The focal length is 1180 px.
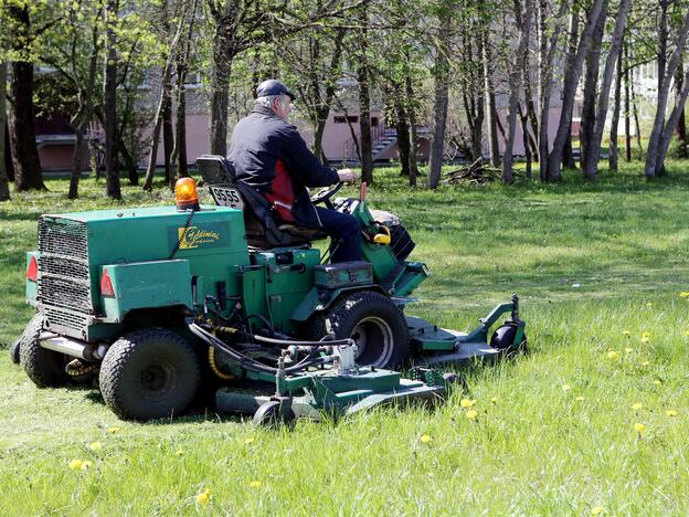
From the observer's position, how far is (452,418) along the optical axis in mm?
6610

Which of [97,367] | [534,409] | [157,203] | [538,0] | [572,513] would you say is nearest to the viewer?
[572,513]

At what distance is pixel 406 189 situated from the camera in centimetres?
2984

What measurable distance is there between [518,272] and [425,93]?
13.4 m

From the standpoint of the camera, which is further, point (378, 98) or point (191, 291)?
point (378, 98)

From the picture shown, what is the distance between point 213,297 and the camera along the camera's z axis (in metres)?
8.00

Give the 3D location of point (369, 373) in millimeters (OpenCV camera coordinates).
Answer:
(155, 720, 7384)

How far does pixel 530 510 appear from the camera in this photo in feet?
16.0

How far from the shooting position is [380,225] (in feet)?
29.7

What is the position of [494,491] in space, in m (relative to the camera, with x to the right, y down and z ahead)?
(0.68, 1.05, 5.35)

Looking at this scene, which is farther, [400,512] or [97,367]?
[97,367]

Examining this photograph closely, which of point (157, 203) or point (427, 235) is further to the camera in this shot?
point (157, 203)

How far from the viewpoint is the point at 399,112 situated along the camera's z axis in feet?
98.7

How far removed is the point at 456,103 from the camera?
40.2 m

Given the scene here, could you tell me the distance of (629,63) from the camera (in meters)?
44.5

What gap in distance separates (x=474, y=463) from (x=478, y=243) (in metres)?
12.2

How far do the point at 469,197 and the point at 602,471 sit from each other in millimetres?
21522

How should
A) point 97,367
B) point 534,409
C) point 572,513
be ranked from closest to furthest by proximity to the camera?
point 572,513 → point 534,409 → point 97,367

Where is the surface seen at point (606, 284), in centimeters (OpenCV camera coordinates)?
(308, 30, 1392)

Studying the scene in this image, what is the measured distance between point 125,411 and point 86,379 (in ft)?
3.84

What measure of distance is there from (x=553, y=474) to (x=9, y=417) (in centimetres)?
374

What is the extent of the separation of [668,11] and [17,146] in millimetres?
20192

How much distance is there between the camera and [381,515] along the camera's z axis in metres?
4.92
